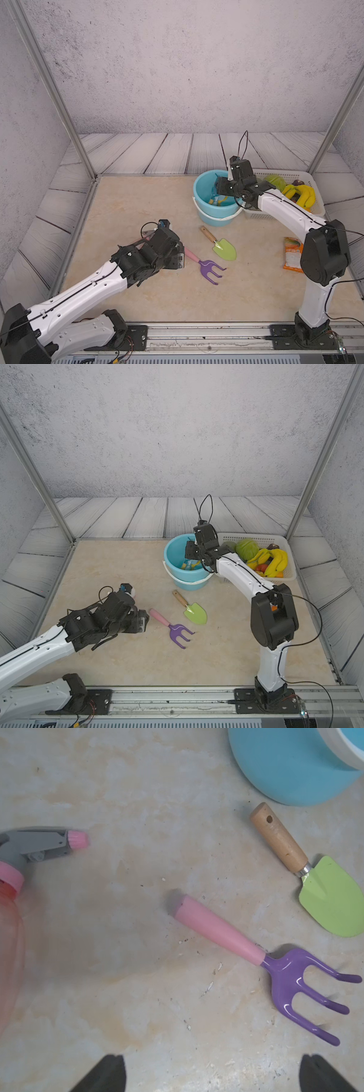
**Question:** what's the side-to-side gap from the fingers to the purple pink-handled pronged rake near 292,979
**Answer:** It's 9.2 centimeters to the right.

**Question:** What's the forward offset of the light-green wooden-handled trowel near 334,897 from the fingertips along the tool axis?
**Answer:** About 20.6 centimeters along the axis.

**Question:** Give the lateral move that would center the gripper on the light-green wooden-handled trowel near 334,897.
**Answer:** I'd say 15.3 centimeters to the right.

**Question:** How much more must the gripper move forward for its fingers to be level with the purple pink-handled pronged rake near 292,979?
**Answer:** Close to 14.1 centimeters.

